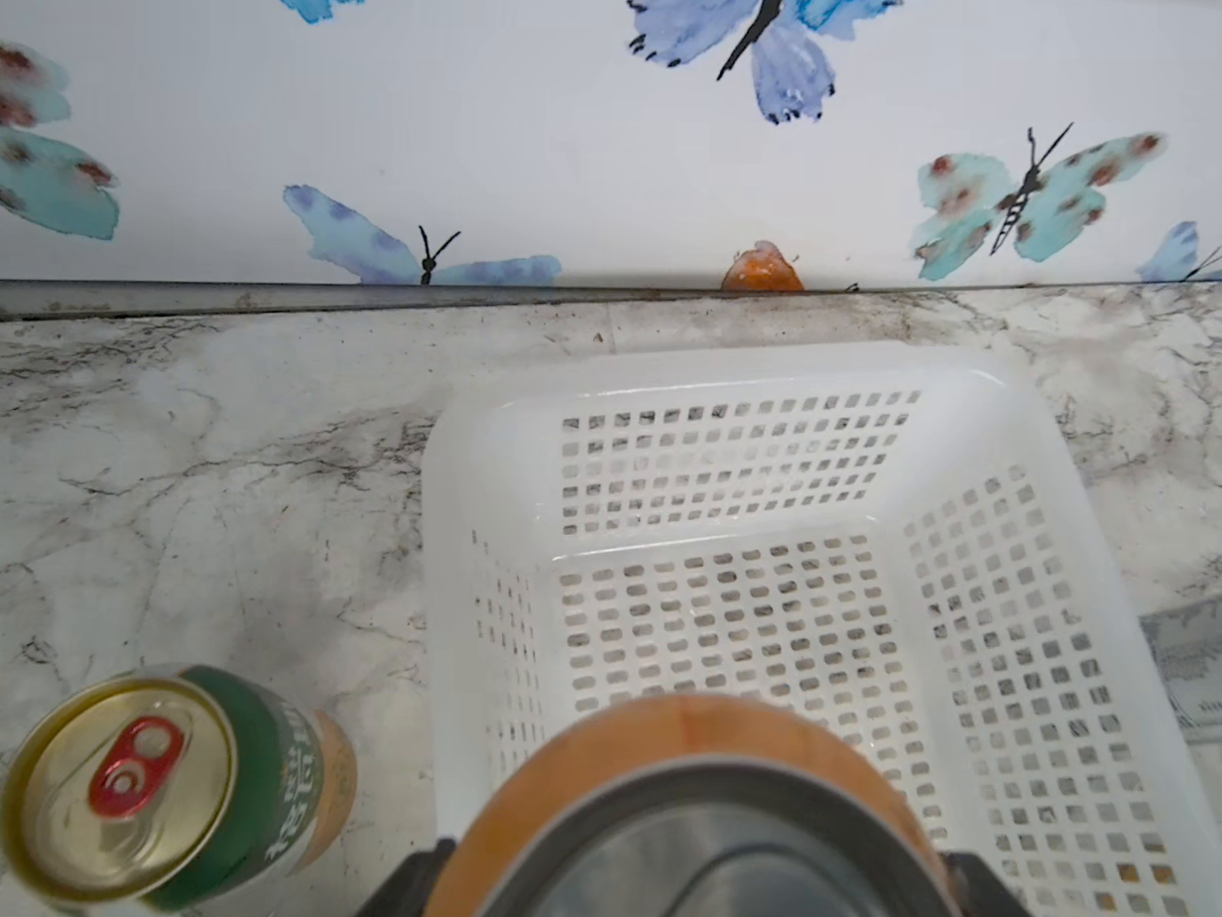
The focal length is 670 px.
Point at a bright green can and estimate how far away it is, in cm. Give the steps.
Pixel: (177, 786)
Endpoints: (133, 672), (210, 896)
Size in pixels = √((210 − 133)² + (896 − 672)²) = 237 px
Real size ≈ 6.1 cm
Depth = focal length × real size / size in pixels = 670 × 6.1 / 237 = 17.2 cm
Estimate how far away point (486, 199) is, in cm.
34.3
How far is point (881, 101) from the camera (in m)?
0.33
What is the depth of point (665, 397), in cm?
26.3
